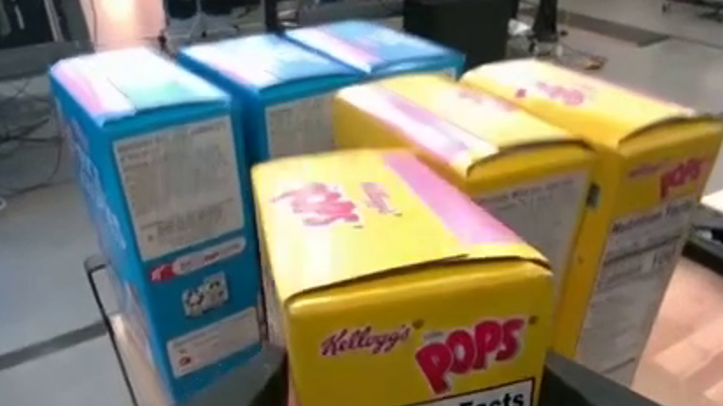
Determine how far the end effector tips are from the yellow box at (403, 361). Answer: Roughly 24 millimetres.
